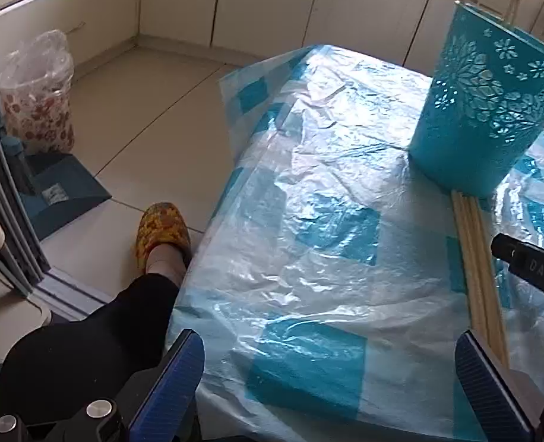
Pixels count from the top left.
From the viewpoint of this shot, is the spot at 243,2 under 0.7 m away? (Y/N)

N

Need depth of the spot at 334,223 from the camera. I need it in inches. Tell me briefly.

The spot at 334,223 is at a depth of 9.9 in.

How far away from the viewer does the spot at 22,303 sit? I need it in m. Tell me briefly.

The spot at 22,303 lies at roughly 0.422 m from the camera.

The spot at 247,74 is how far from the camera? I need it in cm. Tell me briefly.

Relative to the camera, the spot at 247,74 sits at a depth of 59.3 cm.

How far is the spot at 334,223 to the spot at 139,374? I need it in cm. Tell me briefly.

Taking depth into account, the spot at 334,223 and the spot at 139,374 are 18.4 cm apart.

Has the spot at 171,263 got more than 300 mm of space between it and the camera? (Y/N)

Y

